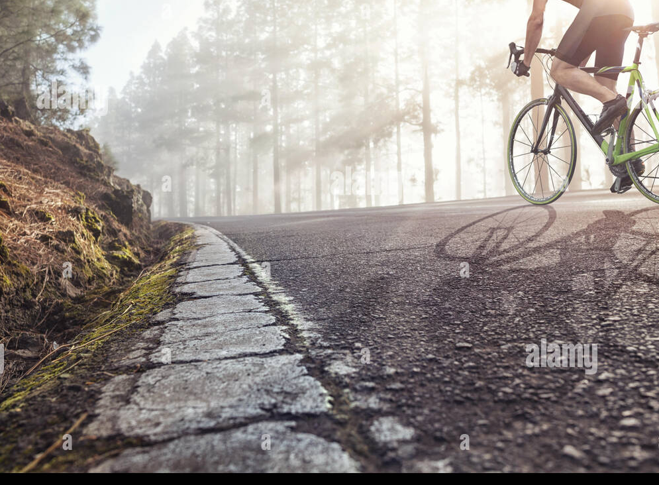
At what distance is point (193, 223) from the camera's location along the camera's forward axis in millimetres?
10689

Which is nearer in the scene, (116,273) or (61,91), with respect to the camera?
(116,273)

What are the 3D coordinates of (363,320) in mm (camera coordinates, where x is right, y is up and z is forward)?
(145, -319, 1873)

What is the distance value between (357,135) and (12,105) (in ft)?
57.9

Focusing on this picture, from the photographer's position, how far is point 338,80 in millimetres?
27636

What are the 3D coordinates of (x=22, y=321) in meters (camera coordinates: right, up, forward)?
(-1.85, -0.47, 2.94)

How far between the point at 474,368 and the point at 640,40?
12.1 feet

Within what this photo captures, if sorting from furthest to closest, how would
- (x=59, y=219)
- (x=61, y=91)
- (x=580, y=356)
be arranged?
(x=61, y=91) > (x=59, y=219) > (x=580, y=356)

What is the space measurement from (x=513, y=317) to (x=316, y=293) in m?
1.05

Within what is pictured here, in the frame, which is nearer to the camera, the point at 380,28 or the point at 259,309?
the point at 259,309

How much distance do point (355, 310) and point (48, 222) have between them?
3268 millimetres

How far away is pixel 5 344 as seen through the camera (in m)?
2.70

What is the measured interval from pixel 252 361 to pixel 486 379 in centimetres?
74

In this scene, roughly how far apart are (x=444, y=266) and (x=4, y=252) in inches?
115

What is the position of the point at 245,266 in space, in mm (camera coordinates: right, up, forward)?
(-607, -172, 3388)

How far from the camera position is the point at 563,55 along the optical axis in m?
3.81

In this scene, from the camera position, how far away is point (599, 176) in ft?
153

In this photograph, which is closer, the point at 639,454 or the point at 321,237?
the point at 639,454

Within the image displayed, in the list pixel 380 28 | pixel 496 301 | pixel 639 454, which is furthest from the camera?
pixel 380 28

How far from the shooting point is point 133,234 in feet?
20.5

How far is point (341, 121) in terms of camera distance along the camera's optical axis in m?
28.7

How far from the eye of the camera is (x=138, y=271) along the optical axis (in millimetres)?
4738

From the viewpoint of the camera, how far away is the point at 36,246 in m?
3.59
